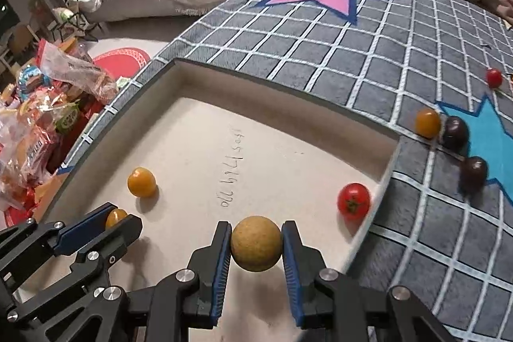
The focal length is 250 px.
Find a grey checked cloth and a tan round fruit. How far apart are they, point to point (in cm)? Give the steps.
Grey checked cloth: at (341, 64), depth ≈ 21.4 cm
Tan round fruit: at (256, 248), depth ≈ 10.2 cm
Offset across the image ≈ 16.0 cm
Depth offset = 21.4 − 10.2 = 11.2 cm
Distance = √(offset across the image² + depth offset²) = √(16.0² + 11.2²) = 19.5 cm
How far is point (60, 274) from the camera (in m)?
0.161
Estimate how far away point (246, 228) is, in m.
0.108
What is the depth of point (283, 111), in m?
0.178
